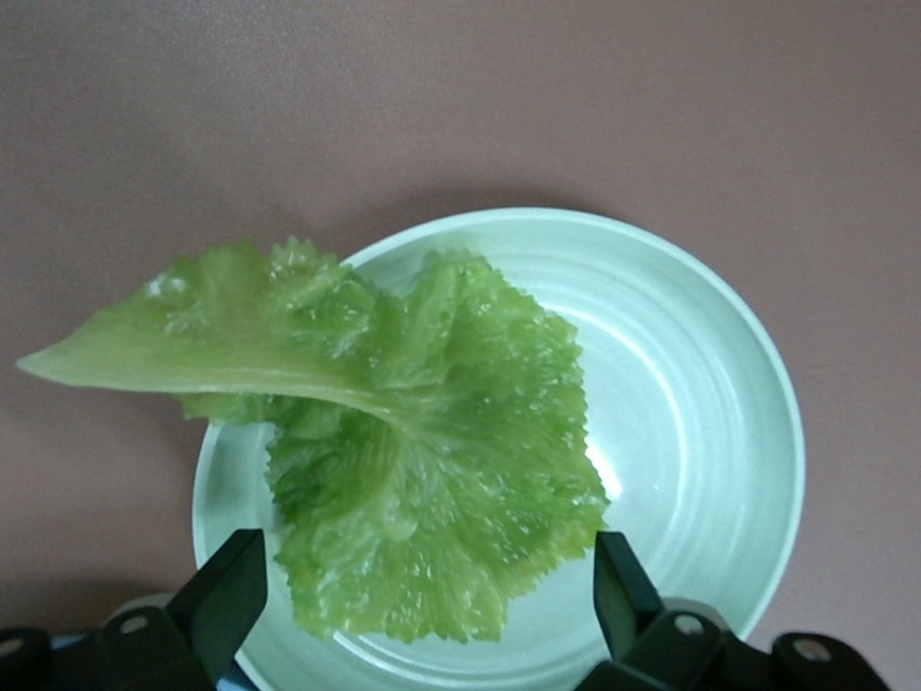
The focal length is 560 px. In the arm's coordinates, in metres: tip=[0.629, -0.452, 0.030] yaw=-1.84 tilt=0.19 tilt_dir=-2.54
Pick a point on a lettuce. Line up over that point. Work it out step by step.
Lettuce: at (419, 461)
Where the gripper would land: (427, 547)
Error right in the image ≈ -0.002 m
Error up in the image ≈ 0.030 m
Image right, in the arm's axes = (cos(yaw), sin(yaw)) = (cos(-1.84), sin(-1.84)) = (-0.266, -0.964)
Image up, in the arm's axes = (-sin(yaw), cos(yaw)) = (0.964, -0.266)
Move = error right × image right + error up × image up = -0.002 × (-0.266, -0.964) + 0.030 × (0.964, -0.266) = (0.029, -0.006) m
Goal = tip + move = (0.629, -0.452) + (0.029, -0.006) = (0.658, -0.458) m
Distance to move = √(0.029² + (-0.006)²) = 0.030 m
Lined up before the move (within 0.02 m)? 0.030 ≥ 0.02, so no
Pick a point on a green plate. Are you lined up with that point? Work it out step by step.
Green plate: at (705, 418)
Where the gripper would land: (427, 547)
Error right in the image ≈ 0.103 m
Error up in the image ≈ 0.027 m
Image right, in the arm's axes = (cos(yaw), sin(yaw)) = (cos(-1.84), sin(-1.84)) = (-0.266, -0.964)
Image up, in the arm's axes = (-sin(yaw), cos(yaw)) = (0.964, -0.266)
Move = error right × image right + error up × image up = 0.103 × (-0.266, -0.964) + 0.027 × (0.964, -0.266) = (-0.001, -0.106) m
Goal = tip + move = (0.629, -0.452) + (-0.001, -0.106) = (0.628, -0.558) m
Distance to move = √((-0.001)² + (-0.106)²) = 0.106 m
Lined up (within 0.02 m)? 0.106 ≥ 0.02, so no
